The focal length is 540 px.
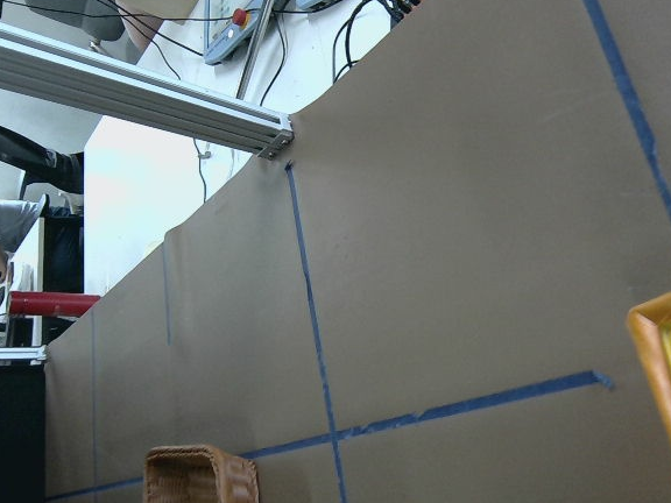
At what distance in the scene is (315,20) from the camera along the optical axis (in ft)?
2.926

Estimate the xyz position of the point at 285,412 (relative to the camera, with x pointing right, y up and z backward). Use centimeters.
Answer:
(-6.1, -20.0, -66.9)

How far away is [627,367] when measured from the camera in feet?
1.220

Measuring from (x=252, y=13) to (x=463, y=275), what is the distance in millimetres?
753

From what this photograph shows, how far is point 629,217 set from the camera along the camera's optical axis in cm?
38.0

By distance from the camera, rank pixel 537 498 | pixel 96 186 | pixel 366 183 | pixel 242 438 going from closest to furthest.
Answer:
pixel 537 498
pixel 366 183
pixel 242 438
pixel 96 186

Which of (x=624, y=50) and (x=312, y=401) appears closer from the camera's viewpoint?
(x=624, y=50)

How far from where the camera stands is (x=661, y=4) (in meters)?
0.377

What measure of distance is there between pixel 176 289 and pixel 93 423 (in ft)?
1.554

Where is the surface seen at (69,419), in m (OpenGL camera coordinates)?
(-0.648, -0.410, -1.330)

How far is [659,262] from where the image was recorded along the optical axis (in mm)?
362

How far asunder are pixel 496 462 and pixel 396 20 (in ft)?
1.587

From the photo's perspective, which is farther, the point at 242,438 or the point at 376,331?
the point at 242,438

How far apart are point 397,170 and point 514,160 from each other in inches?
5.38

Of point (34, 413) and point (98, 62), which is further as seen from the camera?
point (34, 413)

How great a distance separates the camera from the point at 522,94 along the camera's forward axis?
45.7 cm

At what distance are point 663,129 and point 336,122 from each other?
369 millimetres

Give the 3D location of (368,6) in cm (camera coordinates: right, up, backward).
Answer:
(4.8, 35.5, -77.9)

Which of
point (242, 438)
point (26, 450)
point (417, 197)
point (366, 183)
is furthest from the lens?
point (26, 450)

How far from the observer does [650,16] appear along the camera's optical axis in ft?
1.253

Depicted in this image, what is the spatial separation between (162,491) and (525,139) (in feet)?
2.329

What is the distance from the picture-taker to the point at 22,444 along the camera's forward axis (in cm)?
145.5

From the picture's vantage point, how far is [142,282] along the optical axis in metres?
1.064
